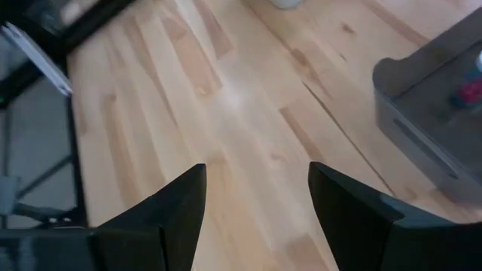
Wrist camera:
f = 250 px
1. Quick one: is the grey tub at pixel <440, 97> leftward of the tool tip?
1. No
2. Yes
1
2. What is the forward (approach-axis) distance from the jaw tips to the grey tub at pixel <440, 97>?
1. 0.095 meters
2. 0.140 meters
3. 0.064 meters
2
